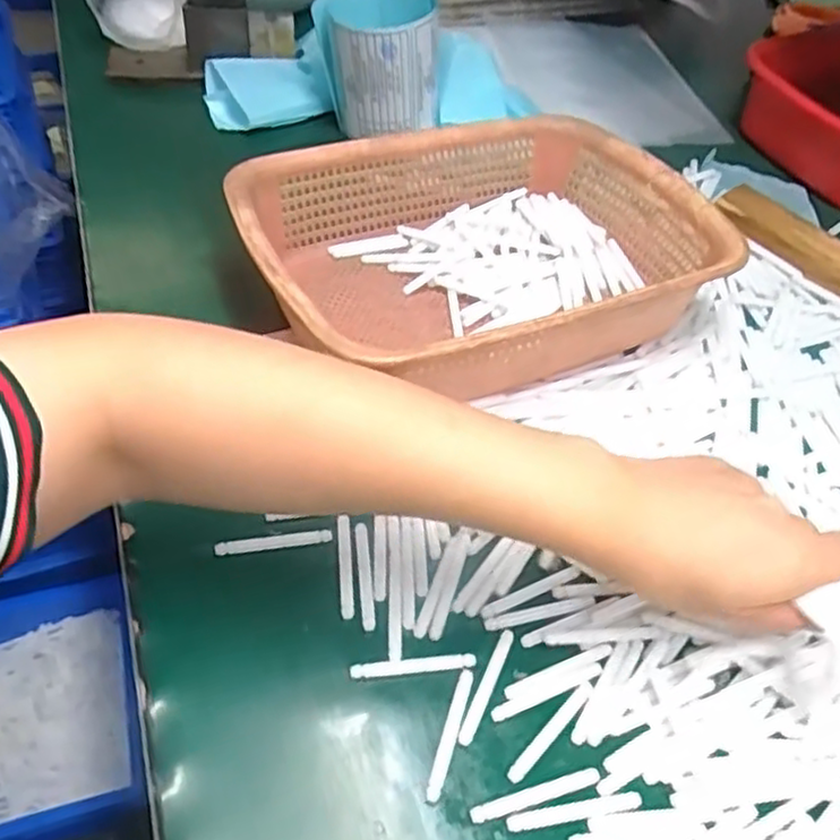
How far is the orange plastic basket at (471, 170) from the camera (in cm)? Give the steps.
Endpoints: (271, 287), (734, 226)
Physical size ≈ 30.5 cm
Apparent size = sqrt((734 - 271)^2 + (287 - 226)^2) = 467 px
Focal length ≈ 760 px
Depth = focal length * physical size / apparent size = 760 * 30.5 / 467 = 49.6 cm
